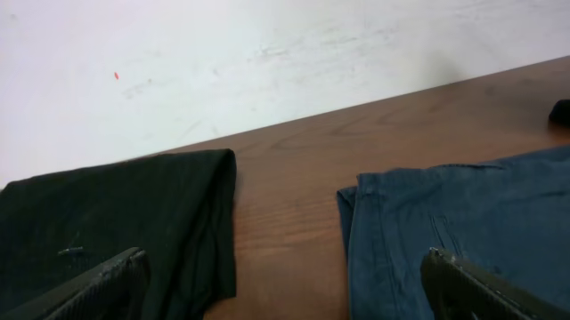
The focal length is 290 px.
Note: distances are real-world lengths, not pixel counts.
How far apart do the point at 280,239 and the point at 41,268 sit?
0.242 m

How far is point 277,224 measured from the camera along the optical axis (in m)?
0.353

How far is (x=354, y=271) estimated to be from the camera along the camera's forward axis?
0.269m

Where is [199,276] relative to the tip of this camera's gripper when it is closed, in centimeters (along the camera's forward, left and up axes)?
(17.5, 8.3, -7.5)

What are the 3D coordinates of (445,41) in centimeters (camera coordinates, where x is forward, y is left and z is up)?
(58.5, -32.2, 24.4)

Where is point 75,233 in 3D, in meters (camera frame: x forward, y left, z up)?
(0.309, 0.230, -0.079)

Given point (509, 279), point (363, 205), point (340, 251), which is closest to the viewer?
point (509, 279)

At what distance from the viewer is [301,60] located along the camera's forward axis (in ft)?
1.806

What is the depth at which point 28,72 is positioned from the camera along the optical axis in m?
0.482

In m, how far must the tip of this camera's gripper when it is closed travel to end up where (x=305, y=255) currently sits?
0.221

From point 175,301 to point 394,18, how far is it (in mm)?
580

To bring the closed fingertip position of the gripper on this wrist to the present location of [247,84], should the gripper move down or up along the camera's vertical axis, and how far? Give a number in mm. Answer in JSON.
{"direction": "up", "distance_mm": 179}

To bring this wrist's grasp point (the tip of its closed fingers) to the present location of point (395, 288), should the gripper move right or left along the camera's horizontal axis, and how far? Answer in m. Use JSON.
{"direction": "right", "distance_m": 0.095}

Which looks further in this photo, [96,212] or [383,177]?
[383,177]

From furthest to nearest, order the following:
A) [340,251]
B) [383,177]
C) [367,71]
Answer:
[367,71] > [383,177] > [340,251]

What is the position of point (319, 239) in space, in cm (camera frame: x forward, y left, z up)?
(32.1, -3.5, -8.8)

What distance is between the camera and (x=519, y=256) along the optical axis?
25.8 cm

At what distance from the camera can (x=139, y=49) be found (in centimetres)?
49.5

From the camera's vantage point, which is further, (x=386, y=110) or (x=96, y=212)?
(x=386, y=110)

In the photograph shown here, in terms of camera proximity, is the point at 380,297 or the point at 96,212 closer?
the point at 380,297

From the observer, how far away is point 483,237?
282 millimetres

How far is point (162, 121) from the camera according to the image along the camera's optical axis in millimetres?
554

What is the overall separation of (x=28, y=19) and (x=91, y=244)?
40.7cm

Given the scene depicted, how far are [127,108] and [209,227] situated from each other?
13.64 inches

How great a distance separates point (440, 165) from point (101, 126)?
1.910 ft

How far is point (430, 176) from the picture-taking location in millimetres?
372

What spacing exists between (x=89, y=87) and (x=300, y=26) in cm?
39.2
